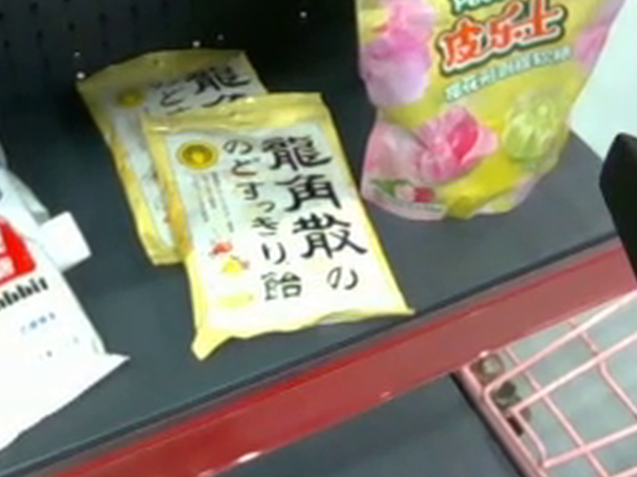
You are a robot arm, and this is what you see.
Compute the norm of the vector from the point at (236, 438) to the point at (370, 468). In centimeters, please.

I get 41.8 centimeters.

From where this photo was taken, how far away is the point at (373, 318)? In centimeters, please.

50.6 centimeters from the camera.

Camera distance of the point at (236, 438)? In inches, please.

19.0 inches or so.

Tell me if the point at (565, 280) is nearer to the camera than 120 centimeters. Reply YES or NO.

YES

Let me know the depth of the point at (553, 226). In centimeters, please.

57.1 centimeters or so.

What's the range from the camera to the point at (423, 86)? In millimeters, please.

It's 489 millimeters away.

